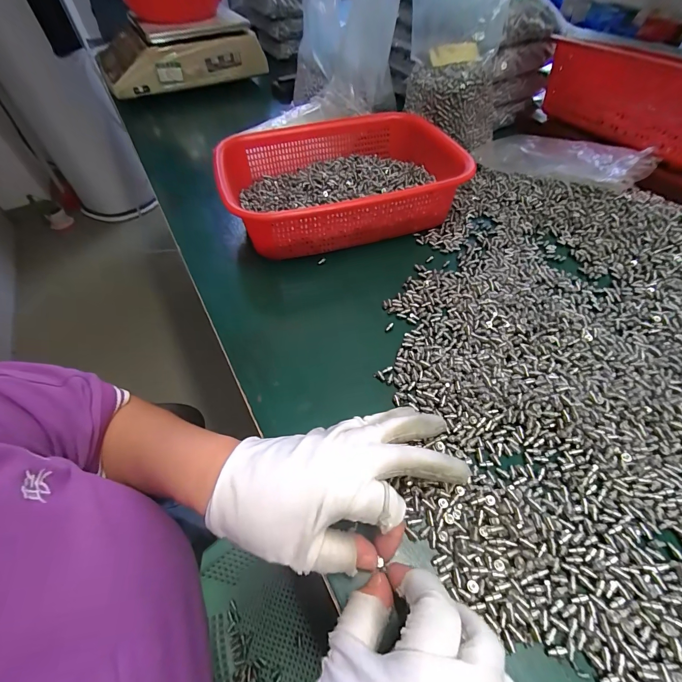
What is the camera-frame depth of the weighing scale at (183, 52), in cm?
83.4
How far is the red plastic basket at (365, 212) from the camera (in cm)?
43.9
